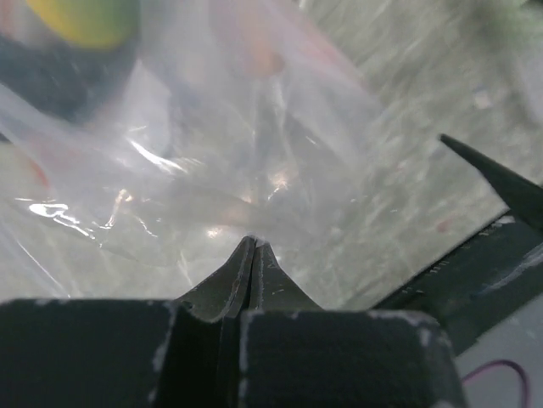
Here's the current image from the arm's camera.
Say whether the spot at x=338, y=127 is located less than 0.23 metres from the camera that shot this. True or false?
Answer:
False.
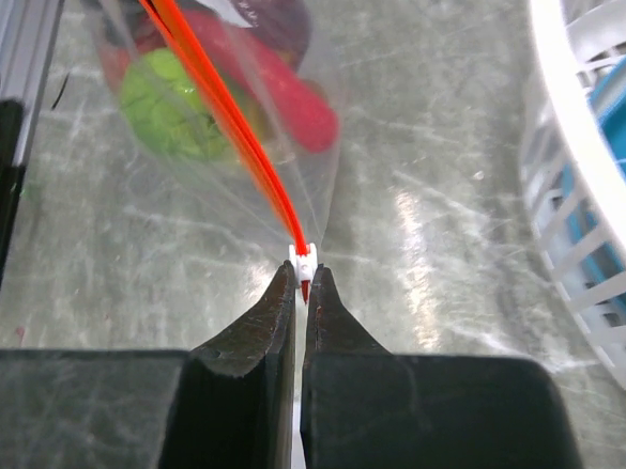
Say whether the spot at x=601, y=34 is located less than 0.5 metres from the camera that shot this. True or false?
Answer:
True.
